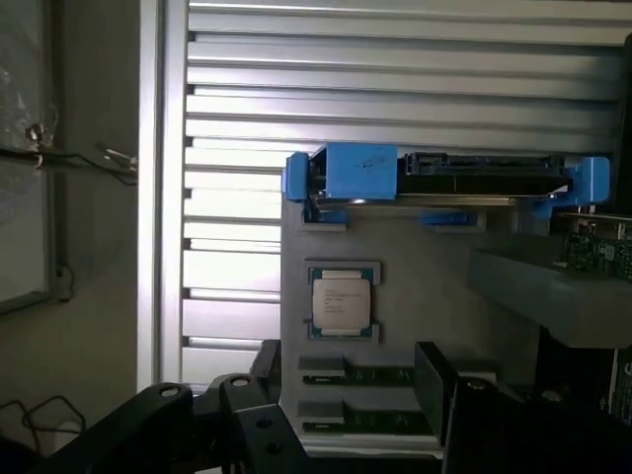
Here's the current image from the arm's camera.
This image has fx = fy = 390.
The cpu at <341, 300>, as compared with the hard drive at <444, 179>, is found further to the left in the image.
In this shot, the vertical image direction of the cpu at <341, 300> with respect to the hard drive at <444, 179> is down.
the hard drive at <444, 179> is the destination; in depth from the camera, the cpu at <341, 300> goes closer
